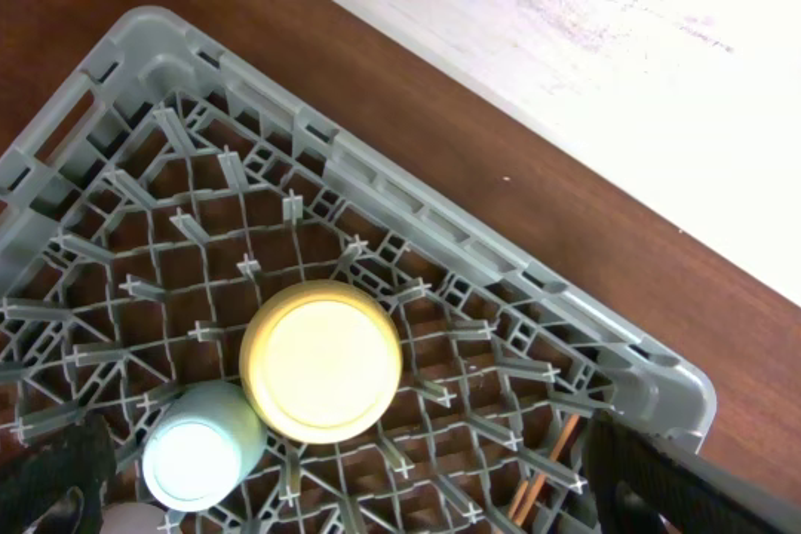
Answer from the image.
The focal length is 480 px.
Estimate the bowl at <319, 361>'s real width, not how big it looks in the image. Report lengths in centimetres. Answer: 10.6 centimetres
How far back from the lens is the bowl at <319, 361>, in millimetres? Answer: 312 millimetres
